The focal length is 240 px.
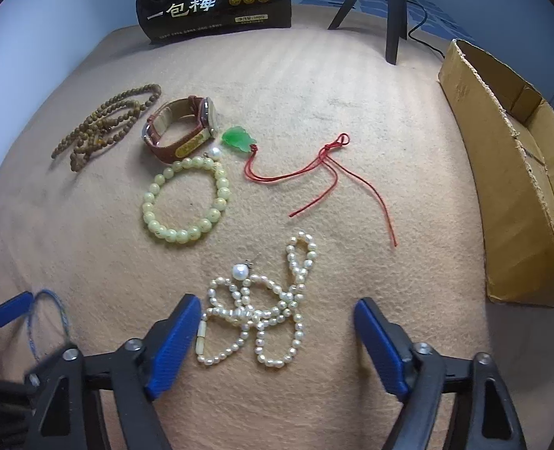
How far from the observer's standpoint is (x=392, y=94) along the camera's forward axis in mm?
181

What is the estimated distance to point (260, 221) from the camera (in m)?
0.134

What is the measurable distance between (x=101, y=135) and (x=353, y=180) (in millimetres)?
236

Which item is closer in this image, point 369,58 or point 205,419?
point 205,419

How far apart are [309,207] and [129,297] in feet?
0.396

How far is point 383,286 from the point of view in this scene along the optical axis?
0.378 feet

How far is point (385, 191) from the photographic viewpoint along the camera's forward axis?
137mm

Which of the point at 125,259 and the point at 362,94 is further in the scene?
the point at 362,94

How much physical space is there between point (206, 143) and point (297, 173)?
72 mm

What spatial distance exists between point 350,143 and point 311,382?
14.8 cm

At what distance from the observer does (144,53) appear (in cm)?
26.9

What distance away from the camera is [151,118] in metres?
0.156

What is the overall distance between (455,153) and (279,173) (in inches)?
5.77

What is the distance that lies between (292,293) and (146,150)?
155mm

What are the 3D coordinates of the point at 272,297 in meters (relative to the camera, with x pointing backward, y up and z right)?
(-0.118, -0.037, -0.002)

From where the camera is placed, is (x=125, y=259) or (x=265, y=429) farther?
(x=125, y=259)

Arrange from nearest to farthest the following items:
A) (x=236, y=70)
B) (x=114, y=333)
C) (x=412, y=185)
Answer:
(x=114, y=333) < (x=412, y=185) < (x=236, y=70)

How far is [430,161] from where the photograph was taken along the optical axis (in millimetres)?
146

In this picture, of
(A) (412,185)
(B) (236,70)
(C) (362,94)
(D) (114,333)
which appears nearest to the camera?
(D) (114,333)

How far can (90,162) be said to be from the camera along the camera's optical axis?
170mm

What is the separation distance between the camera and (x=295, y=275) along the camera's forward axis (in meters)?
0.119

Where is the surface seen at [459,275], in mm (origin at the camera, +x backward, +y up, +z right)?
(-113, -30, 112)

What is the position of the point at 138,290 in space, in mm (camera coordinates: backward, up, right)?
(-122, -38, -82)
